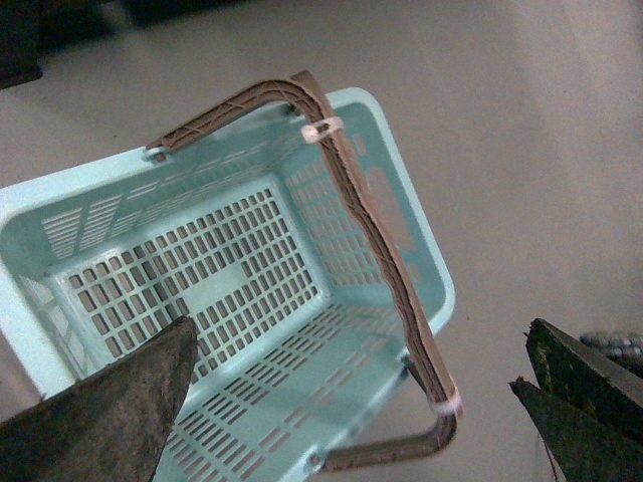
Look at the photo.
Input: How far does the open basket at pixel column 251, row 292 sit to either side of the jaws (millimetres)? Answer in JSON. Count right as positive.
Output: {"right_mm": -98}
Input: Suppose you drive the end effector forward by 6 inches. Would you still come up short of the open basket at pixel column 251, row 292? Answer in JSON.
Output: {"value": true}
